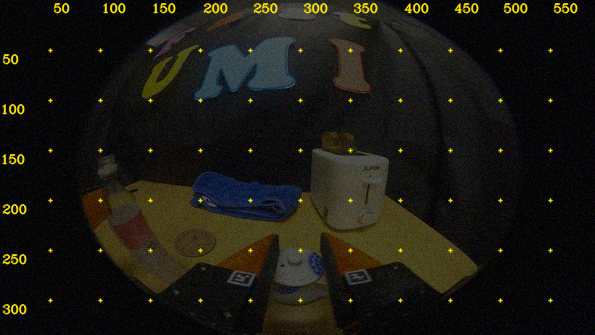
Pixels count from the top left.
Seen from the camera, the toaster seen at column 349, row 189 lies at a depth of 9.6 inches.
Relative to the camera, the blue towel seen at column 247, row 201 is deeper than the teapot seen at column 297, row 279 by 10.5 inches.
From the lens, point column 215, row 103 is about 15.1 inches away.
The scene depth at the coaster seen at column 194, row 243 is 7.3 inches.
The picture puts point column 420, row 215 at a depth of 15.7 inches.
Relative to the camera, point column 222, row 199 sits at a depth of 14.0 inches.
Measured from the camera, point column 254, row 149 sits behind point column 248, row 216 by 5.1 inches.
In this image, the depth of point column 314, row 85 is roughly 15.9 inches.
